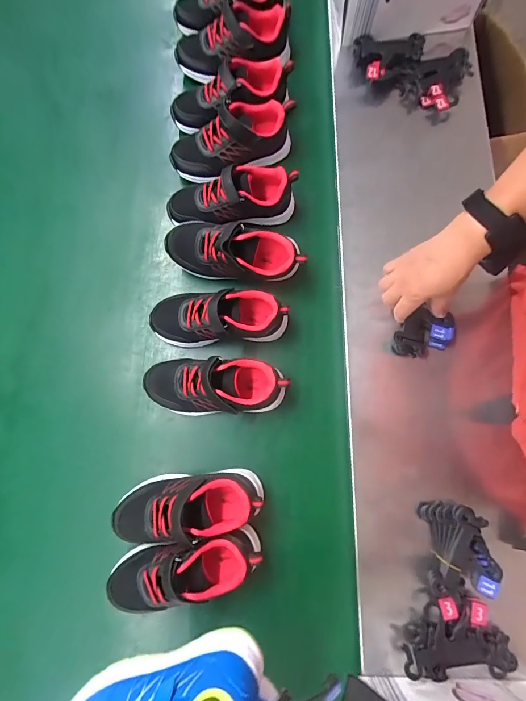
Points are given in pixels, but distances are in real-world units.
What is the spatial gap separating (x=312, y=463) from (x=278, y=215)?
38.5 cm

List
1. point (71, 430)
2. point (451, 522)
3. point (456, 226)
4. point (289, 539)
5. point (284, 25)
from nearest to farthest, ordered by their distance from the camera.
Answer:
1. point (456, 226)
2. point (451, 522)
3. point (289, 539)
4. point (71, 430)
5. point (284, 25)

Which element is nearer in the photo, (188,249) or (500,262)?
(500,262)

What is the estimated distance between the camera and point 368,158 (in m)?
0.634

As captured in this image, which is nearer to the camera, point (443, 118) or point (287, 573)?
point (287, 573)

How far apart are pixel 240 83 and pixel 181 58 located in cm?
16.7

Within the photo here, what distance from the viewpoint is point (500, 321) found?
1.706 feet

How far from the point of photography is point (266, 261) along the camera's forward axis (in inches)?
21.01

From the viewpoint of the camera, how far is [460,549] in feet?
1.410

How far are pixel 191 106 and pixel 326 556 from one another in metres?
0.735

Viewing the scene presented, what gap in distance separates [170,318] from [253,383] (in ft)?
0.503

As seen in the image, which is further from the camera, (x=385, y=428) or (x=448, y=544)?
(x=385, y=428)

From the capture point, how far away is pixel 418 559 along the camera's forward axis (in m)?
0.473

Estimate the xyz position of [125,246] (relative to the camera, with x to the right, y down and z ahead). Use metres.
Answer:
(-0.230, -0.173, 0.582)

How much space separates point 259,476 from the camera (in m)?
0.500

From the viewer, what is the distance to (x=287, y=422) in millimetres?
514

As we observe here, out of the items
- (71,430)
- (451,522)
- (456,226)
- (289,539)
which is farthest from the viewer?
(71,430)

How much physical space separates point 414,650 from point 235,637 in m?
0.236

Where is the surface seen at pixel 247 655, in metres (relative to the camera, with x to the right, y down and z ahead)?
(-0.015, 0.298, 0.341)

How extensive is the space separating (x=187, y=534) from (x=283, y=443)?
17.4 cm

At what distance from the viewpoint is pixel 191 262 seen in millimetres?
522

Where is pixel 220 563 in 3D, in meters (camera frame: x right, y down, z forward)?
(-0.056, 0.282, 0.463)

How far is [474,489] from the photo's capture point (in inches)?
19.43
